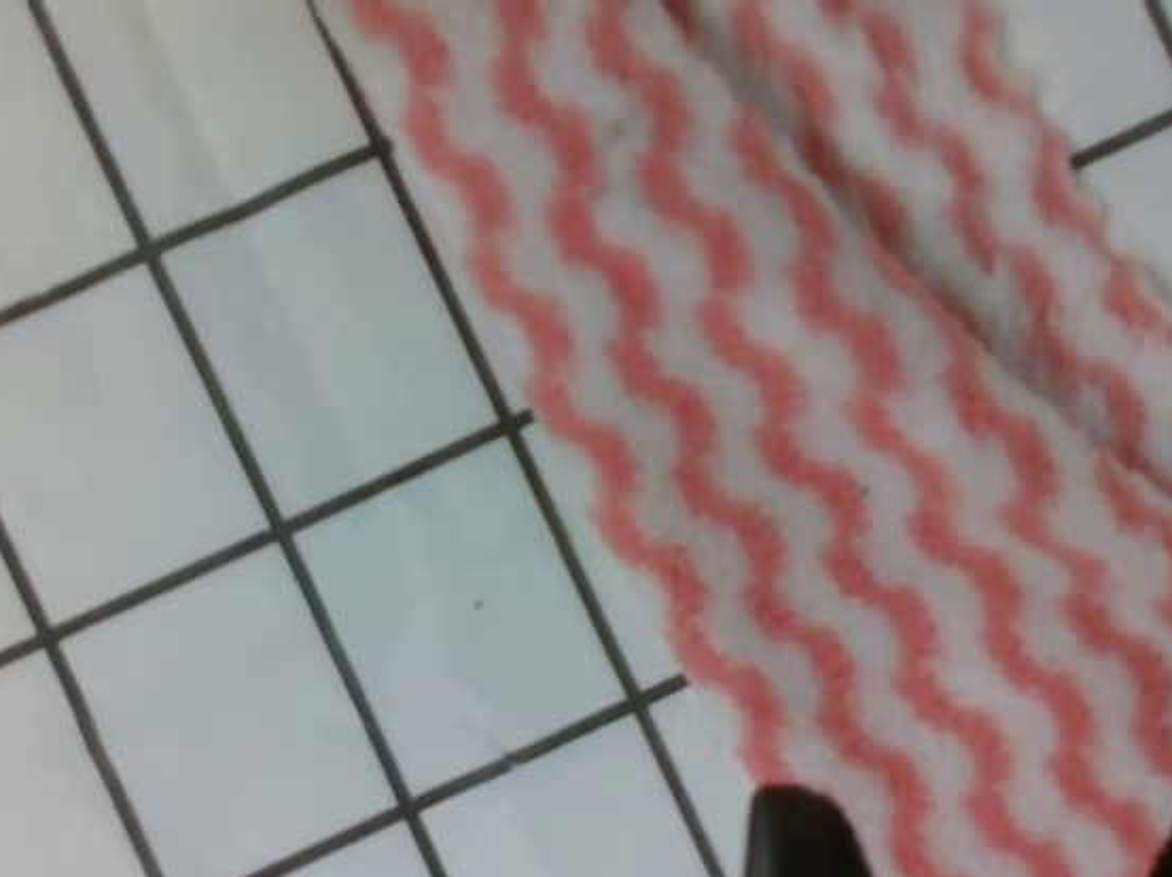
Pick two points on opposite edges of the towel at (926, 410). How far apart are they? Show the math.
Physical size ≈ 9.3 cm
Edge pixels: (640, 566), (1160, 283)
Apparent size = √((1160 − 640)² + (566 − 283)²) = 592 px
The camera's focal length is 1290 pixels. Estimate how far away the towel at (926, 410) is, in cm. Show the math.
Distance = focal length × physical size ÷ apparent size = 1290 × 9.3 ÷ 592 = 20.3 cm
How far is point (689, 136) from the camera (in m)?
0.198
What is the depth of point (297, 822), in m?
0.203
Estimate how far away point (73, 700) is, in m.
0.201
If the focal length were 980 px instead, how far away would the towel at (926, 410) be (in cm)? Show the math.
Distance = focal length × physical size ÷ apparent size = 980 × 9.3 ÷ 592 = 15.4 cm
